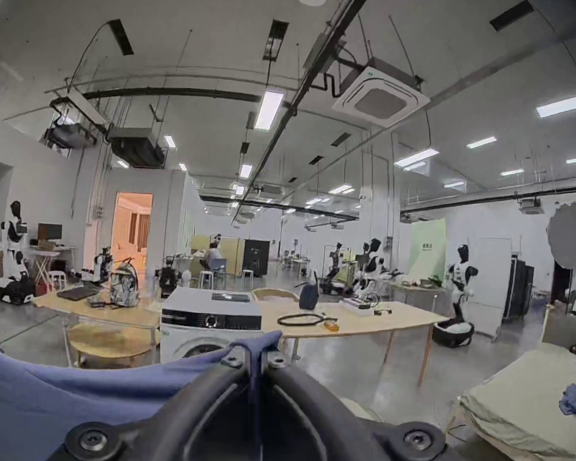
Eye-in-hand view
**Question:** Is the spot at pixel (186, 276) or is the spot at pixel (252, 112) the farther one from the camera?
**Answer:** The spot at pixel (252, 112)

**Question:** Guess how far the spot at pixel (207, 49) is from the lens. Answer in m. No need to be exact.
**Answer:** About 3.5m

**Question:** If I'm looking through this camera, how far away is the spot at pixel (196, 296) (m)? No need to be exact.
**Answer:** About 1.5m

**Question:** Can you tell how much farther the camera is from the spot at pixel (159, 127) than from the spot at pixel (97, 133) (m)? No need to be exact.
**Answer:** About 2.4m

